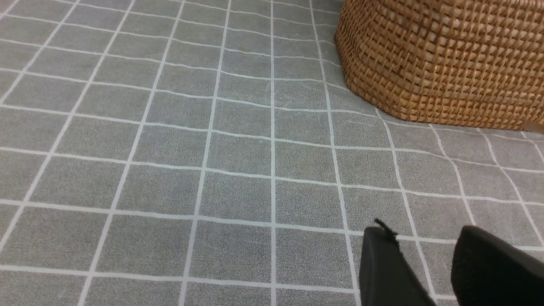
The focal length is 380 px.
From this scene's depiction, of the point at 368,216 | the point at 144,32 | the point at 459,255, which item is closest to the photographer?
the point at 459,255

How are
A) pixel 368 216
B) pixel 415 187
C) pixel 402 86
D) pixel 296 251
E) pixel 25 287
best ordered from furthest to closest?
pixel 402 86 > pixel 415 187 > pixel 368 216 > pixel 296 251 > pixel 25 287

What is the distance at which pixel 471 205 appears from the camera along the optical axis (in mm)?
280

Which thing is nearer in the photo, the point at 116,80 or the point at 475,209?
the point at 475,209

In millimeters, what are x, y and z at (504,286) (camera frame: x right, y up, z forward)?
(56, -31, 93)

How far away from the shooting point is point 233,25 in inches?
15.82

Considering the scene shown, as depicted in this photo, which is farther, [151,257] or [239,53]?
[239,53]

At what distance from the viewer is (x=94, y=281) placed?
7.78 inches

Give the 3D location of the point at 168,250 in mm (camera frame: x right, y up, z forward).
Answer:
(-59, -52, 216)

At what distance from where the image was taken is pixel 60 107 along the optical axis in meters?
0.275

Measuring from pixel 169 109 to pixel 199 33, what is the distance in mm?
120

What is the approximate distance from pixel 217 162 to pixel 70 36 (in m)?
0.187

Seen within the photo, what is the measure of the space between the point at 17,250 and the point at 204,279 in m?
0.098

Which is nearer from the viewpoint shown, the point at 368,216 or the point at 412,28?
the point at 368,216

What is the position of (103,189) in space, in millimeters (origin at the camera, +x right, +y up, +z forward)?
(-104, -19, 235)

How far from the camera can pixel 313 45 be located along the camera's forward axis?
0.404 metres

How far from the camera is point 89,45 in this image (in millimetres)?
330

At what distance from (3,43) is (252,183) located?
23.6 centimetres

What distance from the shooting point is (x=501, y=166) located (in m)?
0.317

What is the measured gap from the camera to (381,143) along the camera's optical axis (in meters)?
0.313

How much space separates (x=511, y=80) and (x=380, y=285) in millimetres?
304

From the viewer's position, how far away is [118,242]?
0.701 feet

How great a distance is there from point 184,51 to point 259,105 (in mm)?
95
